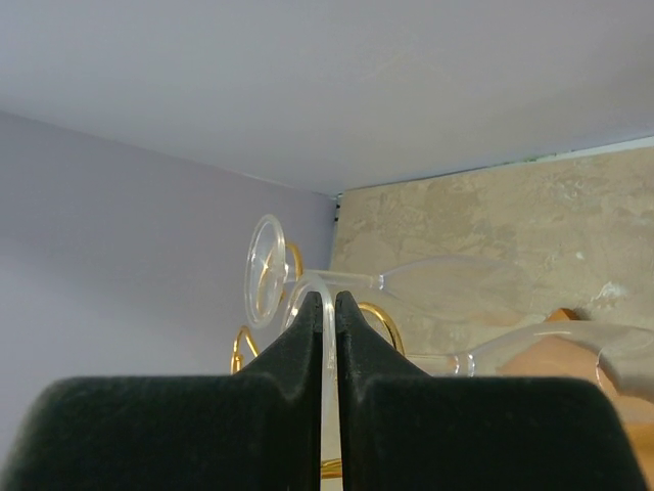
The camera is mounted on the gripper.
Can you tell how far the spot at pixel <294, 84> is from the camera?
Looks like 416 millimeters.
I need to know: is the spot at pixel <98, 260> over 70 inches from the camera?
Nope.
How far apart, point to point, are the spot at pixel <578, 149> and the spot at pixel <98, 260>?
I'd say 761 millimeters.
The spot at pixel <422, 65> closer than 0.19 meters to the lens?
Nope.
